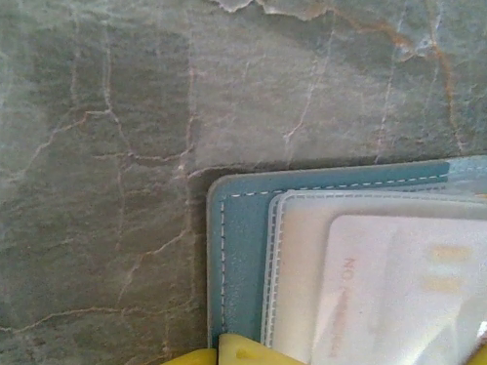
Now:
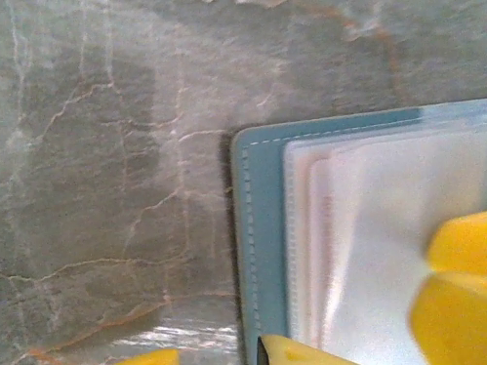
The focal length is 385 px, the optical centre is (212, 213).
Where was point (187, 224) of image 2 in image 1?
[193, 271]
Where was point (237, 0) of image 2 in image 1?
[266, 11]
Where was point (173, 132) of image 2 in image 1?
[181, 167]
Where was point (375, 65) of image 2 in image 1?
[427, 91]
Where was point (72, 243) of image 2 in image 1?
[59, 290]
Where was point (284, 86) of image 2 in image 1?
[317, 115]
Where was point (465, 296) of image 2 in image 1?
moved
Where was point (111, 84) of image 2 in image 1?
[109, 110]
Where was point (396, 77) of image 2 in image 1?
[452, 105]
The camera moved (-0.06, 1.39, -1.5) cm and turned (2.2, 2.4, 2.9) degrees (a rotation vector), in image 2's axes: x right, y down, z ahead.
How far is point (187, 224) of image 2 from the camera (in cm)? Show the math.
Match in image 1: (193, 271)
Lens distortion: small
Without the rotation = (193, 271) rotated by (-2.2, -2.4, -2.9) degrees = (180, 288)
Parallax in y = 288 - 224 = 64 px
Pixels from centre = 288 - 213 = 75 px
Depth = (focal length · move down - pixels from centre · move ahead) / parallax = (385 · 1.39 - 75 · (-1.5)) / 64 = (535.15 - (-112.5)) / 64 = 647.65 / 64 = 10.1 cm
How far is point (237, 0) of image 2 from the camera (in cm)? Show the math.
Match in image 1: (266, 11)
Lens distortion: small
Without the rotation = (266, 11) rotated by (-2.2, -2.4, -2.9) degrees = (239, 28)
Parallax in y = 28 - 0 = 28 px
Pixels from centre = 28 - 213 = -185 px
Depth = (focal length · move down - pixels from centre · move ahead) / parallax = (385 · 1.39 - (-185) · (-1.5)) / 28 = (535.15 - 277.5) / 28 = 257.65 / 28 = 9.2 cm
